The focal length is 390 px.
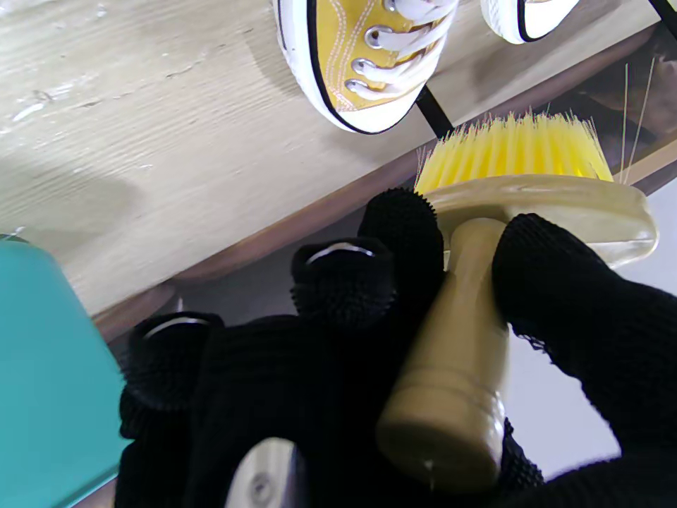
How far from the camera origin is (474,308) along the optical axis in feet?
0.254

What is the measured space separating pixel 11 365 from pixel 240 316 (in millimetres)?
286

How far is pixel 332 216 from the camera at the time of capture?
49.1 cm

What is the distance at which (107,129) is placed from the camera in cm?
19.3

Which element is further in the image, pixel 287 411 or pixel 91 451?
pixel 91 451

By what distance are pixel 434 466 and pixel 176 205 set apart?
0.952 feet

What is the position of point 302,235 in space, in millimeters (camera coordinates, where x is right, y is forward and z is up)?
(-44, 490, 24)

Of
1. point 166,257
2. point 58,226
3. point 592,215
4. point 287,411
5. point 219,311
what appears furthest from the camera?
point 219,311

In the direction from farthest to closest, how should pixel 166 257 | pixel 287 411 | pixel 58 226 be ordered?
1. pixel 166 257
2. pixel 58 226
3. pixel 287 411

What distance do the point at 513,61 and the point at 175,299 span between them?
18.63 inches

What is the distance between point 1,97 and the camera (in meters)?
0.148

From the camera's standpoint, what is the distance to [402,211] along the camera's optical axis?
0.283 ft

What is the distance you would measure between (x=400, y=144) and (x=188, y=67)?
1.009 ft

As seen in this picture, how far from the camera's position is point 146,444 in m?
0.082

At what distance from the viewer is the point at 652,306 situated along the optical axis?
0.059 meters

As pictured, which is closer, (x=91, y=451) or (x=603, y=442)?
(x=91, y=451)

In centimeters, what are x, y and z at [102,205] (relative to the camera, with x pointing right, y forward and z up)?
(-15.1, 25.2, 3.1)

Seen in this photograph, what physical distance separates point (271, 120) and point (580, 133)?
0.624ft

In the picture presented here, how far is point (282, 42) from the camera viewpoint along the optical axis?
0.181m

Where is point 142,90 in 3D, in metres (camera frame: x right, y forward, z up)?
(-0.091, 0.181, 0.076)

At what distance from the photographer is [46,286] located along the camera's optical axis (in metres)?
0.232

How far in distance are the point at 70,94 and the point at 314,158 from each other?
0.219 meters

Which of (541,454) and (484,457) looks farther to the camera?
(541,454)
